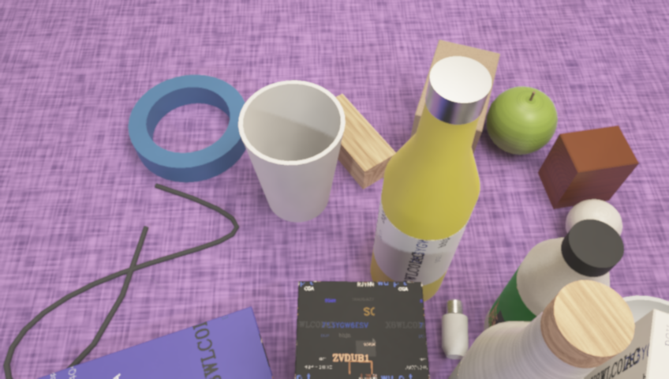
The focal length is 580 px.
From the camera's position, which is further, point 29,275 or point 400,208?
point 29,275

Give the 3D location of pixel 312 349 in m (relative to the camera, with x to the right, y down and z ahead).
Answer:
(-0.013, 0.090, 0.326)

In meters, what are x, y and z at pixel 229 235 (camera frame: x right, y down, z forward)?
(-0.088, 0.039, 0.491)

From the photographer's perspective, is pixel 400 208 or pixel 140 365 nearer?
pixel 400 208

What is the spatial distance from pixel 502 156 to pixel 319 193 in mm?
188

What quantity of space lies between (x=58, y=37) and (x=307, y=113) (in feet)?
1.064

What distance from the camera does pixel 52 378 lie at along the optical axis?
404 mm

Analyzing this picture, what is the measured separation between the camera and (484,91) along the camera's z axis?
0.919ft

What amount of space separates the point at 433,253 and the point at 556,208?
0.183m

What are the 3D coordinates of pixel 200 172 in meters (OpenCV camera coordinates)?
(-0.118, -0.015, 0.514)

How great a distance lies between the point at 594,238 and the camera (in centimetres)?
32.3

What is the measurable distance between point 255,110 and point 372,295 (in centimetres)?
18.1

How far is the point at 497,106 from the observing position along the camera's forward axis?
51.4cm

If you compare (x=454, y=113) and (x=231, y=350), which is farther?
(x=231, y=350)

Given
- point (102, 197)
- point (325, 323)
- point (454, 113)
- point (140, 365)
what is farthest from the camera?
point (102, 197)

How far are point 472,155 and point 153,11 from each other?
1.473 feet

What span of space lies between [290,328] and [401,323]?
0.473 ft

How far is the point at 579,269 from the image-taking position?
0.323 metres

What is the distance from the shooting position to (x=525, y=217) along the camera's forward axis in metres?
0.508

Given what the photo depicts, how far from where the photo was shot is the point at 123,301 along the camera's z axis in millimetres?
465

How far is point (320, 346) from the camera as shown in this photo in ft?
1.073

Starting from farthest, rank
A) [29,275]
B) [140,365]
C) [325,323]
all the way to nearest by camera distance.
[29,275] → [140,365] → [325,323]

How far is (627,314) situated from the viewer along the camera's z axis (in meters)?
0.222
